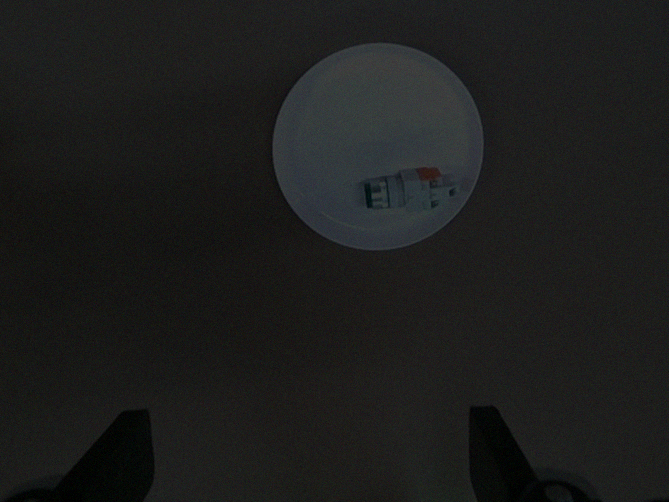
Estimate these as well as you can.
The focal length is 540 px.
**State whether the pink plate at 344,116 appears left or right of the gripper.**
right

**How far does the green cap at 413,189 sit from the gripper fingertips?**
0.320 m

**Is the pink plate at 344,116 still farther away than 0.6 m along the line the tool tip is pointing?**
no

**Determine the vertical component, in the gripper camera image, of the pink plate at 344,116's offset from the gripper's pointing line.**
0.116 m up

